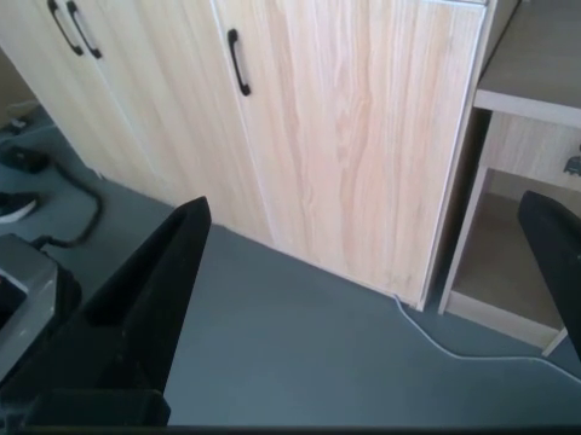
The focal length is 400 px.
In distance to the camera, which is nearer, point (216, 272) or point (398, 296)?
point (398, 296)

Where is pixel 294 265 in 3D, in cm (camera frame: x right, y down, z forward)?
(1.8, 13.3, 111.0)

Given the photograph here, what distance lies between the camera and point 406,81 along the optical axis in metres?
0.562

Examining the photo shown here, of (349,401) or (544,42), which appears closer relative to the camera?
(544,42)

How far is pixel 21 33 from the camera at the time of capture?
3.238ft

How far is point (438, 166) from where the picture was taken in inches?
24.96

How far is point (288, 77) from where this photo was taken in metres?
0.667

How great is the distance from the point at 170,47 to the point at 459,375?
932 mm

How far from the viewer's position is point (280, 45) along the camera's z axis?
2.069ft

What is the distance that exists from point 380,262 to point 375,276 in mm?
61

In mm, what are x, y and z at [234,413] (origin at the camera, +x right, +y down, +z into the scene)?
(-123, 446, 910)

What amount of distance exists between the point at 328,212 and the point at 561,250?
757 mm

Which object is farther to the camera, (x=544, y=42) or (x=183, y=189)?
(x=183, y=189)

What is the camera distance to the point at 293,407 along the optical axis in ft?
2.954

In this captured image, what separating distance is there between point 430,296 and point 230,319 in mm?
522

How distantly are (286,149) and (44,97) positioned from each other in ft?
2.536

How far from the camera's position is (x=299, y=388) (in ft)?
3.029

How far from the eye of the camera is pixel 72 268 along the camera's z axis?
1.187 meters

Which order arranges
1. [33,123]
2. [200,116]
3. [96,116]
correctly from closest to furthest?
[200,116]
[96,116]
[33,123]

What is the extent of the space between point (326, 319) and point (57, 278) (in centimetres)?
63.1

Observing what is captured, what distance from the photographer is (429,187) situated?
2.213 feet

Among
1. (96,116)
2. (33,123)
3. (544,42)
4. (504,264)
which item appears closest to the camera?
(544,42)

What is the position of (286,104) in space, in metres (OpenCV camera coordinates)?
(-0.003, -0.200, 0.710)
